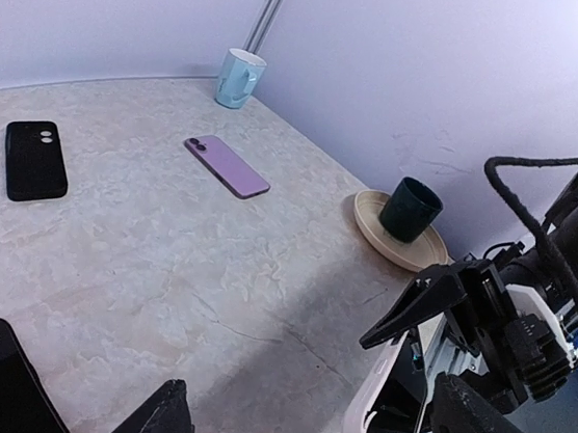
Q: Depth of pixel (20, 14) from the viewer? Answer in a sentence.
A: It's 0.403 m away.
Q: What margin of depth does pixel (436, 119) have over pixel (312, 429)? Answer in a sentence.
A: Pixel (436, 119) is farther by 0.409 m.
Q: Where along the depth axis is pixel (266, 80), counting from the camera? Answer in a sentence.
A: That's 0.920 m.
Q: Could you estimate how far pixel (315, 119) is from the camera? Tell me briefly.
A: Estimated at 0.869 m.
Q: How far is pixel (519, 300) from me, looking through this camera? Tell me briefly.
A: Roughly 0.197 m from the viewpoint.
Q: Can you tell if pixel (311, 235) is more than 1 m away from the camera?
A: No.
